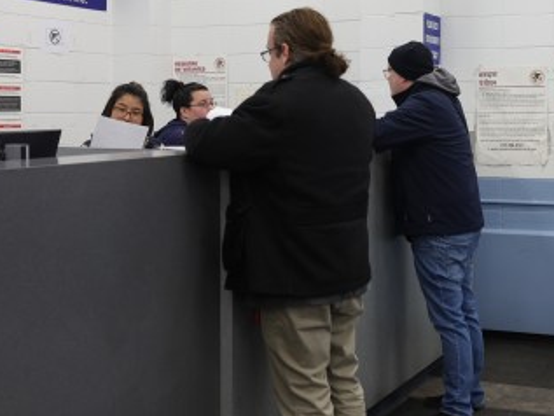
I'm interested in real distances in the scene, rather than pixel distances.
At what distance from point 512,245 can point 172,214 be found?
10.1 ft

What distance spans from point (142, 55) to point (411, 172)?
107 inches

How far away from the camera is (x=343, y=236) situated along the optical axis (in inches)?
110

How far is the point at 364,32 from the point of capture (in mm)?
5324

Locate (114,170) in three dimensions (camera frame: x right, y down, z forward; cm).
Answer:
(-41, -10, 246)

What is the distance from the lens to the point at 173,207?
2.68 m

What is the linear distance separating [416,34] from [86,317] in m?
3.27

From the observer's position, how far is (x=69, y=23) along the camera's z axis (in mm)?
5740

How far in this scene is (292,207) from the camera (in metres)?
2.70

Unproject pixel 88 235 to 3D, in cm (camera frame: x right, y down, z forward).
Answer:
(-45, 6, 236)

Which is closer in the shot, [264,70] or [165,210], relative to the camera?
[165,210]

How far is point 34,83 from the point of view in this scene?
18.0 feet

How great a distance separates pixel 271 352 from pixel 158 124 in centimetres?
364

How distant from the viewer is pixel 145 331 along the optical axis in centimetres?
258

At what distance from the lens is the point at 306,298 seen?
8.96 ft

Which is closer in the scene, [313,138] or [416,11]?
[313,138]

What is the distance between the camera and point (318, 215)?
8.95 feet

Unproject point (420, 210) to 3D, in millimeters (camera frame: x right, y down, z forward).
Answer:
(574, 11, 3779)

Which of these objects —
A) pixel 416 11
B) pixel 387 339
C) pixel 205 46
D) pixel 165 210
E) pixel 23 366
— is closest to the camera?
pixel 23 366

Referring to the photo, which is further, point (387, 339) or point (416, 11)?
point (416, 11)

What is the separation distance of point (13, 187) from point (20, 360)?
376mm

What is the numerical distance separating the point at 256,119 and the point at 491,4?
10.1 feet

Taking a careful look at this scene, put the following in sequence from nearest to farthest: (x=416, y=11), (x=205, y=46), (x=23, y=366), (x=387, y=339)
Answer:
(x=23, y=366)
(x=387, y=339)
(x=416, y=11)
(x=205, y=46)
